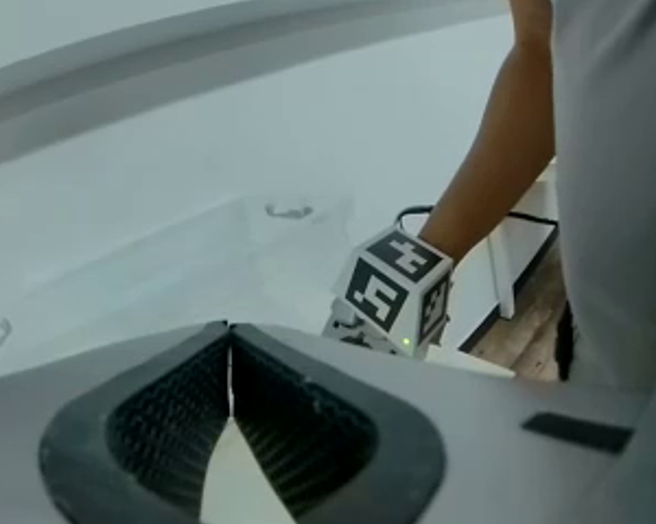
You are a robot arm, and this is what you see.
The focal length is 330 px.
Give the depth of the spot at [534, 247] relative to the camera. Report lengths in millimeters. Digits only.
1651
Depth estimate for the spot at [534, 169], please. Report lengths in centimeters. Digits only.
31.7
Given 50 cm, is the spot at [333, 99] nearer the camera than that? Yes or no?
no
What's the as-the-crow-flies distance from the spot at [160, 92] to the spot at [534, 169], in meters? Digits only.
0.723
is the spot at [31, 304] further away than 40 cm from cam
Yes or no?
yes
